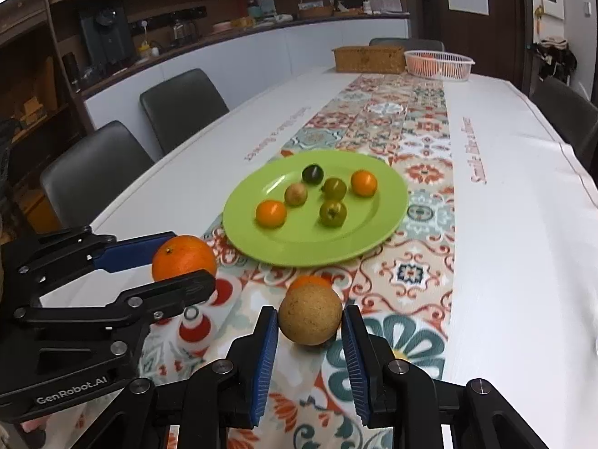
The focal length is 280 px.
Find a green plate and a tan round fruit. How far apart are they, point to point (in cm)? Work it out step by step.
Green plate: at (301, 243), depth ~ 29.0 cm
Tan round fruit: at (309, 313), depth ~ 10.5 cm
Offset across the image ~ 2.4 cm
Depth offset = 29.0 - 10.5 = 18.5 cm
Total distance = sqrt(offset across the image**2 + depth offset**2) = sqrt(2.4**2 + 18.5**2) = 18.7 cm
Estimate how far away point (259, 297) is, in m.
0.255
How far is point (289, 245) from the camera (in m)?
0.284
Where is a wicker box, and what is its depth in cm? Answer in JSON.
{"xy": [379, 58], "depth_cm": 83.0}
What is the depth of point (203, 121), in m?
1.067
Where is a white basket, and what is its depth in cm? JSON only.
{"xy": [425, 64], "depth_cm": 76.1}
